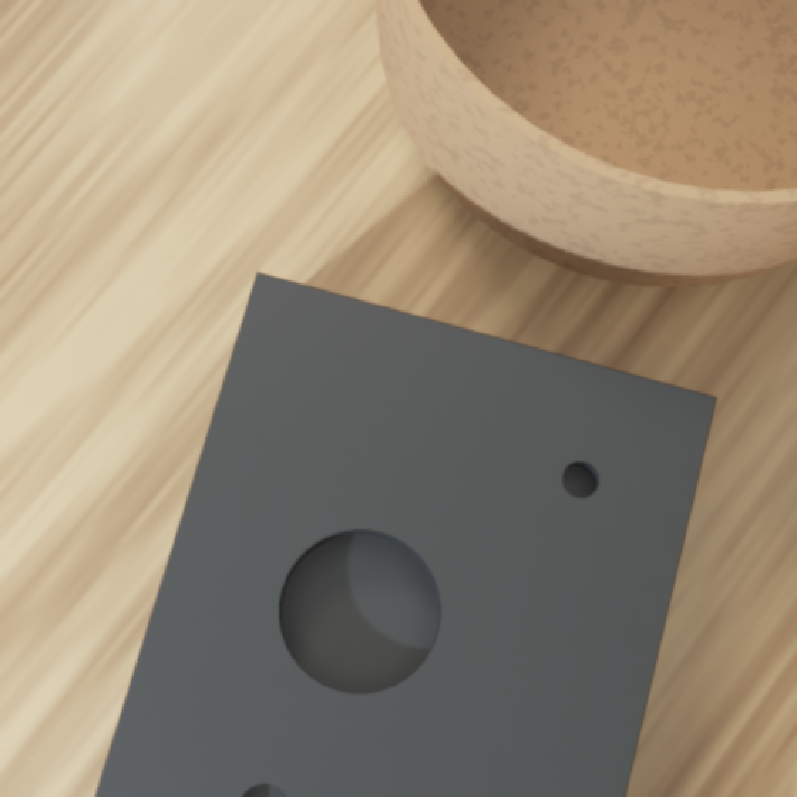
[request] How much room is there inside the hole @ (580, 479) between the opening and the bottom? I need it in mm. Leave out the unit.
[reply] 8
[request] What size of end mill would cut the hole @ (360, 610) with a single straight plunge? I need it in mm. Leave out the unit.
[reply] 37
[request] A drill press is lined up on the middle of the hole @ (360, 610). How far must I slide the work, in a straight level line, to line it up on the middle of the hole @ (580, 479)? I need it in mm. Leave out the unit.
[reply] 59
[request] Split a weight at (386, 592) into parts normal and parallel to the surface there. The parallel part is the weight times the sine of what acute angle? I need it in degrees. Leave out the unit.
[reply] 0
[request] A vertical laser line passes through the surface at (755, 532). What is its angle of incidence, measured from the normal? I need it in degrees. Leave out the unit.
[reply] 0
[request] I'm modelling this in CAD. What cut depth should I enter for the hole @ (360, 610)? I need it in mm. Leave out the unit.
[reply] 11
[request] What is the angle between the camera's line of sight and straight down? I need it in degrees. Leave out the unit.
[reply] 12
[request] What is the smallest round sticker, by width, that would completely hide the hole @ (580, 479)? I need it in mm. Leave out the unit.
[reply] 9
